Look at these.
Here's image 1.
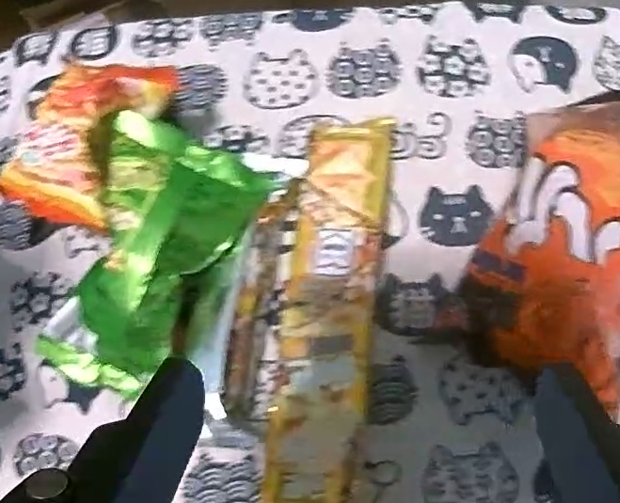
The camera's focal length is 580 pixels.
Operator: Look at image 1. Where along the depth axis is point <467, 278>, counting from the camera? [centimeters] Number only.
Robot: 24.8
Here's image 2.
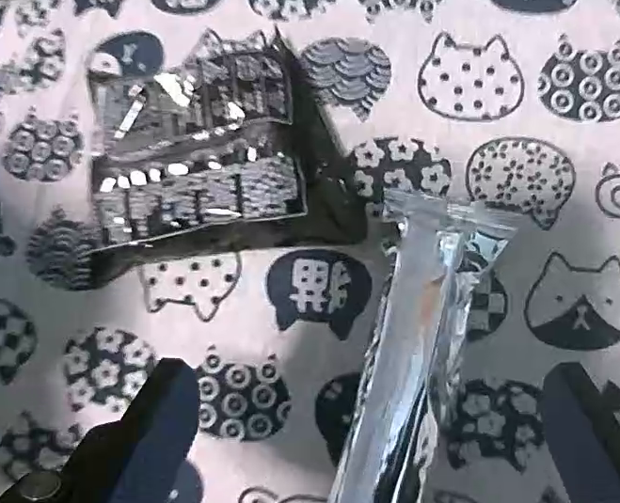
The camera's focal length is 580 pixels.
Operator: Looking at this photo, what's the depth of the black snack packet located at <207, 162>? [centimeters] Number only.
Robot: 20.7
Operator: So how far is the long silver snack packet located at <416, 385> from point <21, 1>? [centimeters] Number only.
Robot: 29.2
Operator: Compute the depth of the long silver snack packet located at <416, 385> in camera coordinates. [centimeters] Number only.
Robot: 17.7
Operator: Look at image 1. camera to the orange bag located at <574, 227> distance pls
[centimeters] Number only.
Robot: 19.7
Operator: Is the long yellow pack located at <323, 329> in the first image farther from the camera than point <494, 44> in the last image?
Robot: Yes
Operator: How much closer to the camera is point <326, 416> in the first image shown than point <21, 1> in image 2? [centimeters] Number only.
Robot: 4.9
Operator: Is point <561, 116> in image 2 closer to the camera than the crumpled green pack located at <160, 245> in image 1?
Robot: Yes
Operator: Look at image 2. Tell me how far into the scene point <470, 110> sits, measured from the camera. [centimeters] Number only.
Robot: 21.6
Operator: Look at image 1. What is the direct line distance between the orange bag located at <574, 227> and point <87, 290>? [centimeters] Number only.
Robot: 20.4
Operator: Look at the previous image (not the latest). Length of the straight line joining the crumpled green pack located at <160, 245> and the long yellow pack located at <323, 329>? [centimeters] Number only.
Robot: 7.8
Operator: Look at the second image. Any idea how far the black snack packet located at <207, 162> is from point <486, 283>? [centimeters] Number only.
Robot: 11.1
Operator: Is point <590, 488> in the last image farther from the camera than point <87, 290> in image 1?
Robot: No
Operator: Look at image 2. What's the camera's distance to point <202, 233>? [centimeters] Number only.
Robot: 20.8
